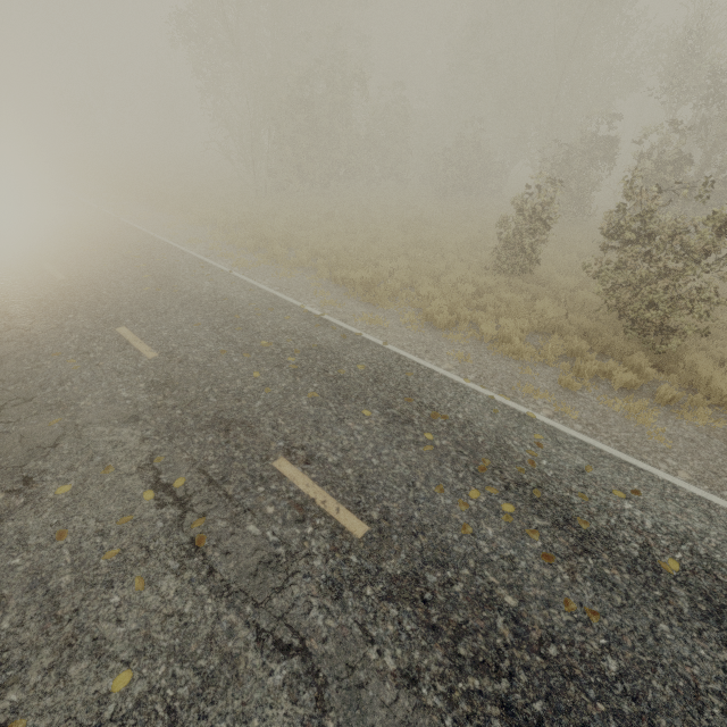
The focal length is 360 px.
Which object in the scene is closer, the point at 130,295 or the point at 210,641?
the point at 210,641

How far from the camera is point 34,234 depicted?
470 inches

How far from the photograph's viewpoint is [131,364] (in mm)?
6344

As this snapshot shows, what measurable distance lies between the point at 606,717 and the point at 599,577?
3.97ft

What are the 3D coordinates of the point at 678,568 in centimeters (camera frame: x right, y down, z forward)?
(341, 222, 394)

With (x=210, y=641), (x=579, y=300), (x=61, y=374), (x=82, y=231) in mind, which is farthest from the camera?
(x=82, y=231)

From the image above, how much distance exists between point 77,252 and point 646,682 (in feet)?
48.0

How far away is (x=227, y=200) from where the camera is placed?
1902 cm

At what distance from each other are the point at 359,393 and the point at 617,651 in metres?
4.24

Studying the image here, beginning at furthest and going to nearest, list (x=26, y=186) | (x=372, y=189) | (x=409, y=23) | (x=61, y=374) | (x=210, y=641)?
(x=409, y=23) > (x=372, y=189) > (x=26, y=186) > (x=61, y=374) > (x=210, y=641)

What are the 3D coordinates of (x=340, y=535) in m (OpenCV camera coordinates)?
(-0.25, 1.88, 3.97)

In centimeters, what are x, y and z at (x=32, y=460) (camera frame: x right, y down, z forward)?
(-417, 122, 458)

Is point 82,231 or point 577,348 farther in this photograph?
point 82,231

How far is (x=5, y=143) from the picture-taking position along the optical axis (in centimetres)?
3447

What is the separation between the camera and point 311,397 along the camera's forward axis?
19.5 feet

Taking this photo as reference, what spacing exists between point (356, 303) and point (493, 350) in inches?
147

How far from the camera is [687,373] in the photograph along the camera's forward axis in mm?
7738

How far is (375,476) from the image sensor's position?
4676 millimetres

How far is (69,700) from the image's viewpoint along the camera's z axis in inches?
110

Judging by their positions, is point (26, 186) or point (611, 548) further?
point (26, 186)

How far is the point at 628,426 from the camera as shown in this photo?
247 inches

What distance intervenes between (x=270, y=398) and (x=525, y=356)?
542 centimetres

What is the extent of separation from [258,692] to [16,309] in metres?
8.95
